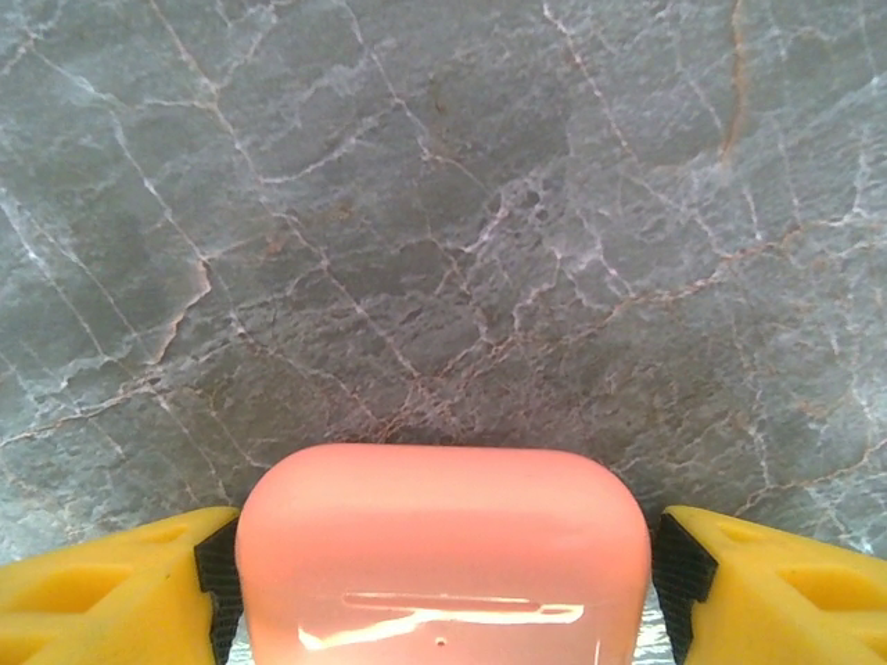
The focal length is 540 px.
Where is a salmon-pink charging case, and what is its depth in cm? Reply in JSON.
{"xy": [385, 554], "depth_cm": 7.0}
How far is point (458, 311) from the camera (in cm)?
8.1
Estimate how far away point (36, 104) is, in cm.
7.4
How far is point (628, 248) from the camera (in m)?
0.078
